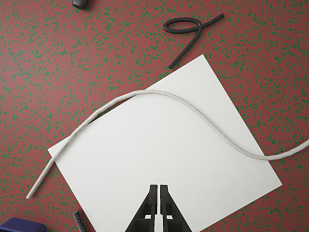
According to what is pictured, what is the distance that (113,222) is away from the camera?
0.775 feet

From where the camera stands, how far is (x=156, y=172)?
0.23 m

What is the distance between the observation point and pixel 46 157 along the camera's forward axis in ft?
0.79

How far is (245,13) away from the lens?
227 millimetres

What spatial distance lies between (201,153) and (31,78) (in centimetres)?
27.0

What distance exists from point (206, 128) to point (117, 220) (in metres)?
0.18

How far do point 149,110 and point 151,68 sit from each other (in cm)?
6.1

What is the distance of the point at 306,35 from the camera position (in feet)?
0.73

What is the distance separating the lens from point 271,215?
0.23 metres

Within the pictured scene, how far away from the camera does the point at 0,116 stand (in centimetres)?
24.3

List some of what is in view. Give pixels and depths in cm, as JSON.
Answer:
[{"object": "bolt", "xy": [79, 221], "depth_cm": 23.1}]

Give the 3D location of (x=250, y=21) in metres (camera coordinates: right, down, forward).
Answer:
(0.132, -0.131, 0.227)

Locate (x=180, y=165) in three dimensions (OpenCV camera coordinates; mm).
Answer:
(37, 70, 232)

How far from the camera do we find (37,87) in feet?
0.79

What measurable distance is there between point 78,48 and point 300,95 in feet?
1.04
